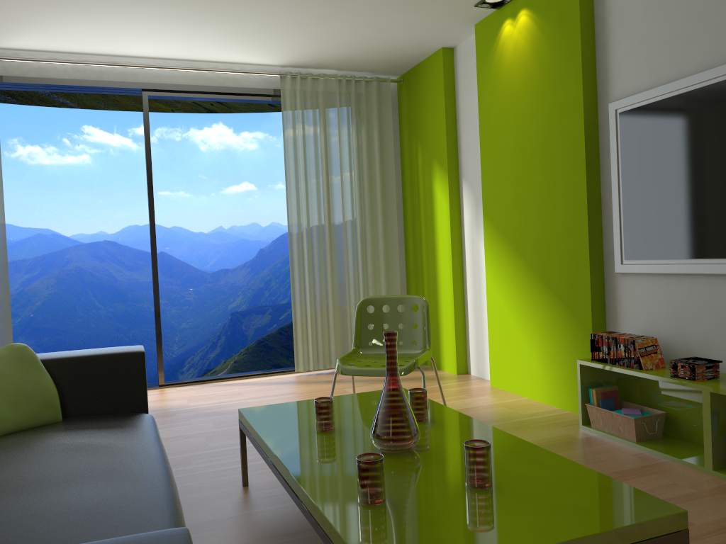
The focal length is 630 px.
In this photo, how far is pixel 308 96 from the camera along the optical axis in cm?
542

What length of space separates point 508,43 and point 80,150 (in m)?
8.53

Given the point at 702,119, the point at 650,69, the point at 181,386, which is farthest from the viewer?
the point at 181,386

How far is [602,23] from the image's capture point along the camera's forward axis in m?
3.51

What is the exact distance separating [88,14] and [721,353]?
413 cm

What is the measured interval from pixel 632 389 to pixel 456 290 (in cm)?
188

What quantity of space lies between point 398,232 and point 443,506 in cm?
436

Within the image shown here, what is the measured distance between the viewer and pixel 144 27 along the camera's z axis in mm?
4295

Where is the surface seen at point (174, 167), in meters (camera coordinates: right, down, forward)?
(-3.34, -1.85, 11.10)

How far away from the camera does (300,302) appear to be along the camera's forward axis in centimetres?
539

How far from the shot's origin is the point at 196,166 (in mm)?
11211

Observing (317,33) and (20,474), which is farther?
(317,33)

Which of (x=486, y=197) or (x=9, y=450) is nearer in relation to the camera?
(x=9, y=450)

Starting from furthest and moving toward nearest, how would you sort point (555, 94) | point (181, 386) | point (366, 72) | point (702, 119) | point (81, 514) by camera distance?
point (366, 72) > point (181, 386) > point (555, 94) > point (702, 119) > point (81, 514)

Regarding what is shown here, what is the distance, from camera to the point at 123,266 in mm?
10795

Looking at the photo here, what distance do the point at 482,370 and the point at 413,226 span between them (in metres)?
1.50

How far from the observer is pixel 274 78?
17.9 feet

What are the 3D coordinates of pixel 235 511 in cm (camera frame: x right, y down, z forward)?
(-51, 97, 253)

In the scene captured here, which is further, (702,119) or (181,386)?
(181,386)

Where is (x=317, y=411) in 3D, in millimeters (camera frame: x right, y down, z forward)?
(-170, 526, 2373)

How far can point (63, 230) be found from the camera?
34.0ft

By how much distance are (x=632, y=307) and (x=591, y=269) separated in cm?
31

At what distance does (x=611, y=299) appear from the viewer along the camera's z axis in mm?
3565
